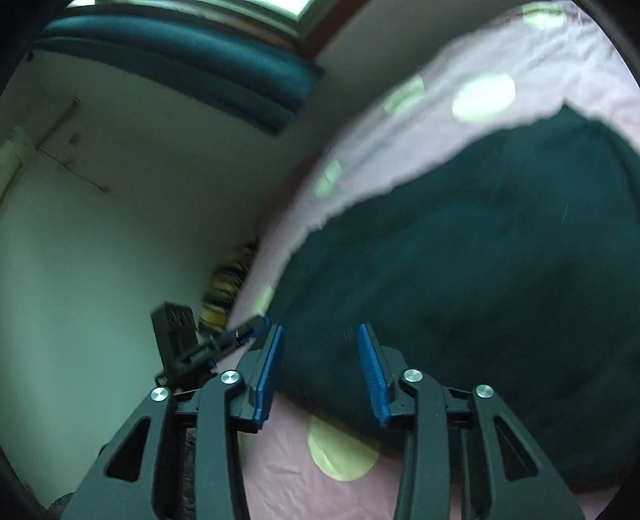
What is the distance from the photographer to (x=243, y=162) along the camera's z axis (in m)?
1.031

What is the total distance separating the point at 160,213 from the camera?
102.3 centimetres

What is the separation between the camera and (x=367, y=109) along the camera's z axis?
53.0cm

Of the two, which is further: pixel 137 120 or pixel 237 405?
pixel 137 120

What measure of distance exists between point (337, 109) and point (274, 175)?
0.479 metres

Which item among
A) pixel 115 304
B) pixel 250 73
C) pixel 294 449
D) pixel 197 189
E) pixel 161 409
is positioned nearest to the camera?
pixel 161 409

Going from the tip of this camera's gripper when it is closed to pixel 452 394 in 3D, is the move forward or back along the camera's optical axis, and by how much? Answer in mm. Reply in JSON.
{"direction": "back", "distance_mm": 57}

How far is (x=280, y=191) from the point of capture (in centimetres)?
91.9

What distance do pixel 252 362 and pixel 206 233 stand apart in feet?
4.046

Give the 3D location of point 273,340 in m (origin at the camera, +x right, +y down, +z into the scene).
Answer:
(-0.021, 0.032, 0.104)

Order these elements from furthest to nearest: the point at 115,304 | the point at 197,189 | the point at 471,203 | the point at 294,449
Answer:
the point at 197,189
the point at 115,304
the point at 294,449
the point at 471,203

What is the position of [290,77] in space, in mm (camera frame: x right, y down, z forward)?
(-90, -551, 549)

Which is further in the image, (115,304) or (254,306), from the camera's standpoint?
(115,304)

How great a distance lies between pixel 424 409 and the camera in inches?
2.39

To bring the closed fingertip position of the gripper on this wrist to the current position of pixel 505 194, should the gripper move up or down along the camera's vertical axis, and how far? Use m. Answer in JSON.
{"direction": "up", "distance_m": 0.097}

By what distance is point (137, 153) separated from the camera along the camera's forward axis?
0.937 meters

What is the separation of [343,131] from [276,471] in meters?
0.761

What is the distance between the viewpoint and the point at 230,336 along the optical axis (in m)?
0.289

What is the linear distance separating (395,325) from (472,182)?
0.507ft

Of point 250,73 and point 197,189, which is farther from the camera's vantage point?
point 197,189

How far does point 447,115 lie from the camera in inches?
10.78

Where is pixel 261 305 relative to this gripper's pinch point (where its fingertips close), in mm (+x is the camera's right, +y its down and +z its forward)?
(-150, 55, 462)

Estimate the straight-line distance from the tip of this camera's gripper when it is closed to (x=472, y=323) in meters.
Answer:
0.104

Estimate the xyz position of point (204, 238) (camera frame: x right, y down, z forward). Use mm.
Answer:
(-603, -152, 1157)

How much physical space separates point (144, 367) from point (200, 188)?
96.7cm

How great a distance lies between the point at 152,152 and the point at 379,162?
4.147ft

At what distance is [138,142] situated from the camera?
36.83 inches
